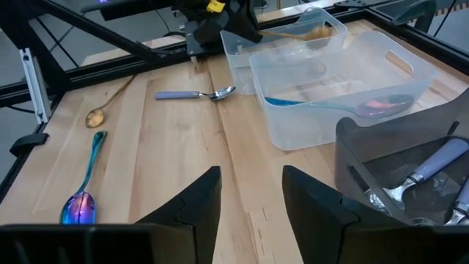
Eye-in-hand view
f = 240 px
1. If you're looking at the silver spoon at x=220, y=94 in the image and want to look at the lilac-handled spoon at x=459, y=215 next, which way do you shift your gaze, left or right?
Right
2. If this photo were flipped vertically, would the lilac-handled spoon at x=459, y=215 appear on the right or left side of the gripper?
Right
